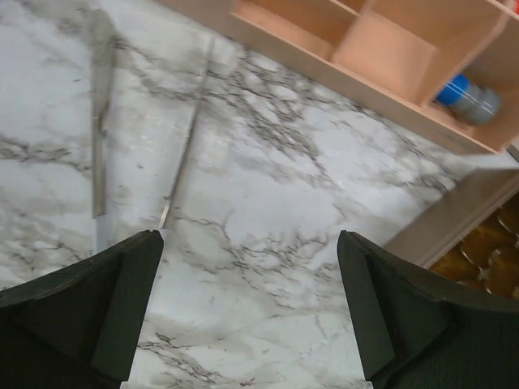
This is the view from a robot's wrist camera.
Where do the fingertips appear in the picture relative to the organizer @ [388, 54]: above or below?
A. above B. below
B

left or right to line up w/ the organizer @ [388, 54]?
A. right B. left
A

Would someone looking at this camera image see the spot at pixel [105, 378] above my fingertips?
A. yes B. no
B

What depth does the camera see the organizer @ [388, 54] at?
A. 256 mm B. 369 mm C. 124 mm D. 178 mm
A

